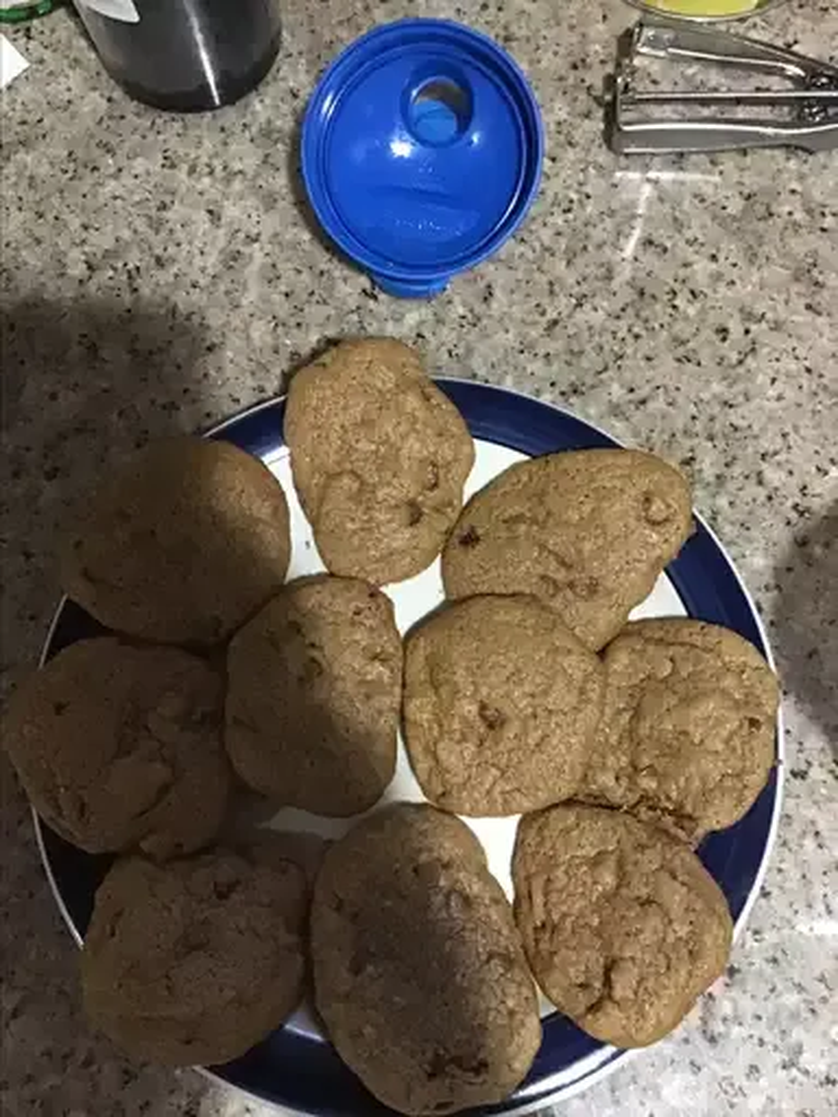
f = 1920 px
Longest side of the blue lid handle at pixel (411, 286) — how long, in mm? No need to be exact. Digits only.
26
how wide would u say the blue plastic lid at pixel (422, 151) is
Measure in mm. No need to be exact. Digits only.
85
Can the hand, opened 180 mm, get around the cookie at pixel (572, 535)?
Yes
